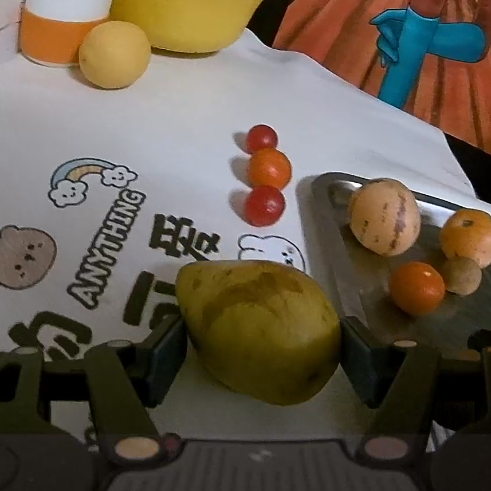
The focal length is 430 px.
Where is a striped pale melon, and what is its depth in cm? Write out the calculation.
Position in the image: (384, 216)
Endpoints: (371, 181), (397, 255)
Size in the image = √((397 - 371)² + (255 - 181)²) = 78 px
Actual size ≈ 5.0 cm
Distance = focal length · actual size / size in the image = 430 · 5.0 / 78 = 27.6 cm
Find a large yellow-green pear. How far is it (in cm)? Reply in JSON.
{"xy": [261, 329], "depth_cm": 12.8}
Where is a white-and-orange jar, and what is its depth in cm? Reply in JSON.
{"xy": [69, 3], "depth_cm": 28.0}
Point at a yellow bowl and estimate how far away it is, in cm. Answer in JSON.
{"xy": [189, 8], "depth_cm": 35.7}
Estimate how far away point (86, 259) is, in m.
0.187
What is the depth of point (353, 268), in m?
0.236
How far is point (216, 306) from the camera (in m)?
0.139
